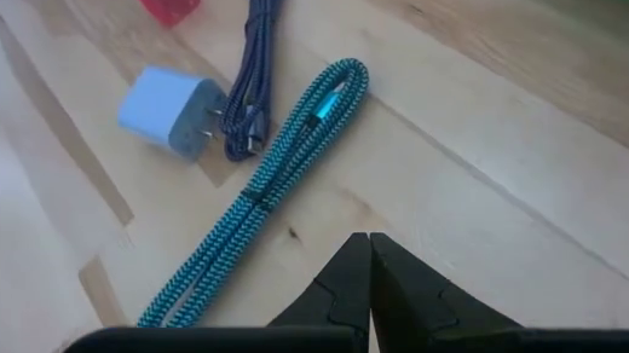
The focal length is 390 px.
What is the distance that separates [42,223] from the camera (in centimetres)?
23.1

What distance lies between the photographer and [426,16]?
0.20 m

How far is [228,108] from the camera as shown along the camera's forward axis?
8.25 inches

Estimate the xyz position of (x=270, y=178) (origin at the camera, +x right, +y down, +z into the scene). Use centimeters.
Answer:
(-2.0, 0.1, 18.4)

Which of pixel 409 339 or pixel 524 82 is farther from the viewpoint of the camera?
pixel 524 82

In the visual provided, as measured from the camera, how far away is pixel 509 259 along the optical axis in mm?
148

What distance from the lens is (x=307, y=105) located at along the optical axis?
19.2 centimetres

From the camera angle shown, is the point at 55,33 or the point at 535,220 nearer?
the point at 535,220

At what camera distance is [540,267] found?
14.4 cm

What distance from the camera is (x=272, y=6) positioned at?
0.24 meters

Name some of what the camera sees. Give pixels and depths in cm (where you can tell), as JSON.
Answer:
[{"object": "pale-blue cube", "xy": [167, 110], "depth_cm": 20.4}, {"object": "teal braided cable", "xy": [264, 190]}]

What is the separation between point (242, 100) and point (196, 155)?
0.04 meters

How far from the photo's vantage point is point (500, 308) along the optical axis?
0.467 feet

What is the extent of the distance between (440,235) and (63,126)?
0.24m

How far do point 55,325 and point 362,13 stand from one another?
228mm

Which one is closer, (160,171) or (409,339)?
(409,339)

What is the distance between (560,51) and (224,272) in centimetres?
18.2

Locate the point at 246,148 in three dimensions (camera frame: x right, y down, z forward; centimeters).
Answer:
(-3.4, -1.4, 20.0)
